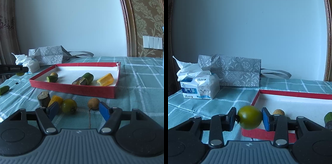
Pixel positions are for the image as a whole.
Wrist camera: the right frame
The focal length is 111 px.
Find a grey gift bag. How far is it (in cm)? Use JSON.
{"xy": [235, 71], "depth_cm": 47.6}
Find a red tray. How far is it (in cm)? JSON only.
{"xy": [294, 94], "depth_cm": 34.9}
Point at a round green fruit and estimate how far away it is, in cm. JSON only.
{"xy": [250, 117], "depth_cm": 12.6}
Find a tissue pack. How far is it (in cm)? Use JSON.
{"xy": [200, 89], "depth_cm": 35.9}
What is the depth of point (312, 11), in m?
0.539
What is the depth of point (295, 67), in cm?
70.1
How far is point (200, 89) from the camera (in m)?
0.360
